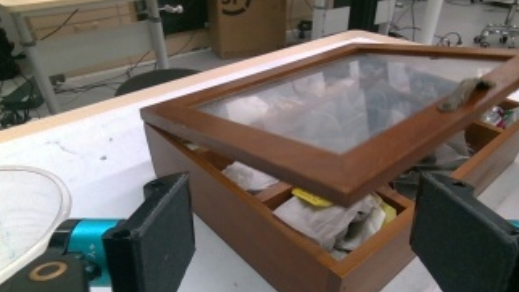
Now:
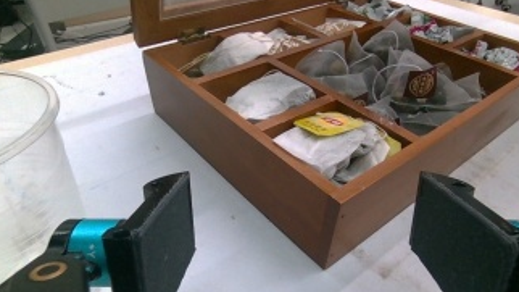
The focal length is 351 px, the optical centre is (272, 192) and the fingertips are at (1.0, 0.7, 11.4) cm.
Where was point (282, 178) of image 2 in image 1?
[283, 249]
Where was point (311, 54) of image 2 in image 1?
[305, 116]
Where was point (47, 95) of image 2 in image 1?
[53, 183]
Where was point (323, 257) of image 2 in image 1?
out of view
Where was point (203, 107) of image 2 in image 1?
[203, 176]
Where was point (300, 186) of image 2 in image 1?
[301, 258]
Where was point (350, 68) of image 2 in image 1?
[342, 128]
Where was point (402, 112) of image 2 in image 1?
[394, 173]
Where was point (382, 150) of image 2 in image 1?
[378, 217]
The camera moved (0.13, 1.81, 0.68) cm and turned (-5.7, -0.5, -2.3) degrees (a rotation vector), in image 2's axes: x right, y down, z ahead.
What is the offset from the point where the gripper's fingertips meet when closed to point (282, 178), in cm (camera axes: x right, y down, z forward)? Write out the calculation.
Match in image 1: (283, 249)
Lens distortion: small
Corrected for the turn = (283, 249) rotated by (5.7, 0.5, 2.3) degrees = (284, 214)
Shift in y = 214 - 178 = 36 px
Pixels from centre = 214 - 192 = 22 px
Depth = (focal length * move down - pixels from centre * move ahead) / shift = (351 * 1.81 - 22 * 0.68) / 36 = (635.31 - 14.96) / 36 = 620.35 / 36 = 17.2 cm
Right of the camera = (x - centre x) * depth / focal length = (282 - 272) * 17.2 / 351 = 0.5 cm
Down from the camera = (y - centre y) * depth / focal length = (178 - 192) * 17.2 / 351 = -0.7 cm
Offset = (right, down, depth) - fingertips = (0.5, -0.7, 17.2) - (1.0, 0.7, 11.4) = (-0.5, -1.4, 5.8) cm
Is that point where the fingertips would close? no
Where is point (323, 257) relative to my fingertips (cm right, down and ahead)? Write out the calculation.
Match in image 1: out of view, so can't triangulate
Estimated depth ≈ 17.7 cm
Right of the camera = (x - centre x) * depth / focal length = (323 - 272) * 17.7 / 351 = 2.6 cm
Down from the camera = (y - centre y) * depth / focal length = (257 - 192) * 17.7 / 351 = 3.3 cm
Offset = (right, down, depth) - fingertips = (2.6, 3.3, 17.7) - (1.0, 0.7, 11.4) = (1.6, 2.6, 6.3) cm
Is that point where the fingertips would close? no
